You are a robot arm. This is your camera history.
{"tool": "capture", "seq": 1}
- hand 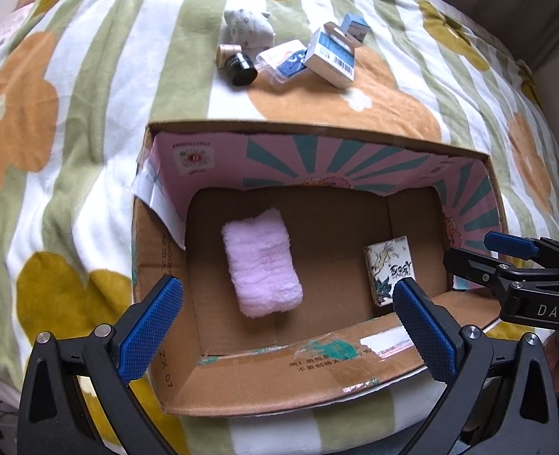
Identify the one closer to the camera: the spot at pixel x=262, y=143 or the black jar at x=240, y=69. the spot at pixel x=262, y=143
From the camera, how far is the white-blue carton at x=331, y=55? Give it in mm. 263 mm
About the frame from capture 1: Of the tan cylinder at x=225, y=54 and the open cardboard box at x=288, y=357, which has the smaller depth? the open cardboard box
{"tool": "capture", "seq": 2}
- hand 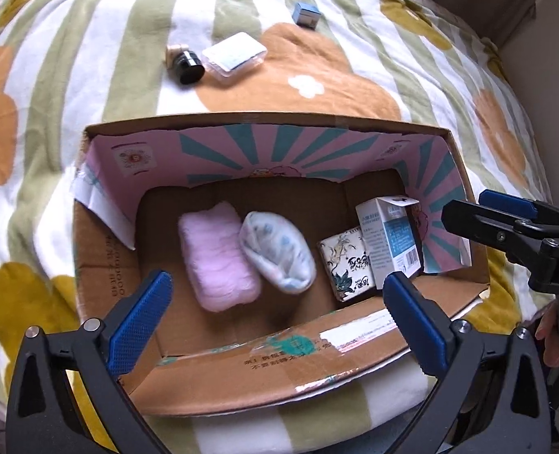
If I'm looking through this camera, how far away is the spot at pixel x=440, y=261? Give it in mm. 237 mm
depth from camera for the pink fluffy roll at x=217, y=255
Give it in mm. 185 mm
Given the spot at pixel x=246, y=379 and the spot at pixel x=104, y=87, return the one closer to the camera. the spot at pixel x=246, y=379
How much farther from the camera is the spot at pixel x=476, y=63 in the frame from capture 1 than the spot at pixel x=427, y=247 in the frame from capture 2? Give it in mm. 150 mm
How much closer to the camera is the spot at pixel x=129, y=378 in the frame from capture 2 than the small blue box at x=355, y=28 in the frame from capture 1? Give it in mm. 191 mm
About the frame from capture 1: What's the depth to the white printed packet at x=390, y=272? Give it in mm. 230 mm
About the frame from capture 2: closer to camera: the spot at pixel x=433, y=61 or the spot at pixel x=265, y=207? the spot at pixel x=265, y=207
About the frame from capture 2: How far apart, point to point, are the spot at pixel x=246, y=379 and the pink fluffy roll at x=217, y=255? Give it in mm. 92 mm
